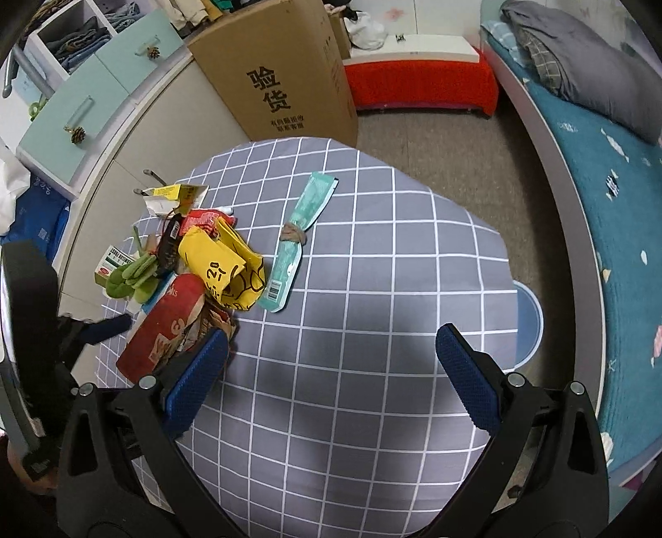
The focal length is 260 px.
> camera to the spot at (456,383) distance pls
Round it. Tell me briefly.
Roughly 9 centimeters from the viewpoint.
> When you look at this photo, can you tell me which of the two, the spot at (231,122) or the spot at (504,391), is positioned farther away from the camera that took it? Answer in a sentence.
That's the spot at (231,122).
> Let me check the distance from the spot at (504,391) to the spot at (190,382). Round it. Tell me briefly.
11 centimeters
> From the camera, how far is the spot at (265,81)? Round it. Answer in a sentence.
The spot at (265,81) sits about 76 centimeters away.
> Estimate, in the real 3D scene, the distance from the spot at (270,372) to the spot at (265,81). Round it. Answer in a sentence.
I get 95 centimeters.
